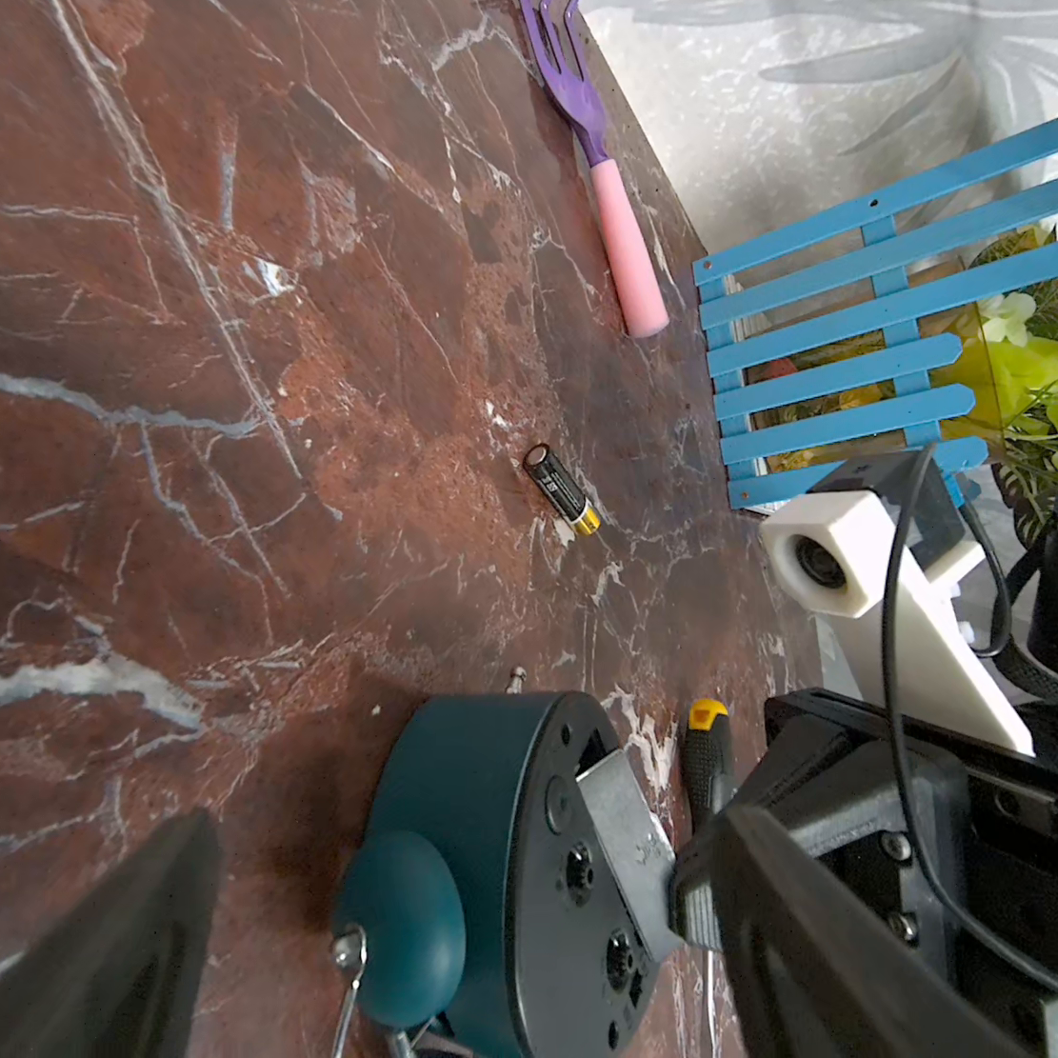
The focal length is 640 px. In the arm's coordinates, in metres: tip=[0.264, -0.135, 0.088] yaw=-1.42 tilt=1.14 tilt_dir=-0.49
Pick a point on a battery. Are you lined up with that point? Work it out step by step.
Battery: pixel (560, 494)
Where the gripper would land, going straight down: (175, 810)
Offset right in the picture ≈ 0.156 m
Offset up in the picture ≈ 0.108 m
Picture right, in the arm's axes = (cos(yaw), sin(yaw)) = (cos(-1.42), sin(-1.42)) = (0.150, -0.989)
Picture up, in the arm's axes = (-sin(yaw), cos(yaw)) = (0.989, 0.150)
Move = offset right × picture right + offset up × picture up = 0.156 × (0.150, -0.989) + 0.108 × (0.989, 0.150) = (0.130, -0.138) m
Target = tip + move = (0.264, -0.135) + (0.130, -0.138) = (0.394, -0.273) m
Length of the move = √(0.130² + (-0.138)²) = 0.190 m
Lined up (within 0.02 m)? 0.190 ≥ 0.02, so no
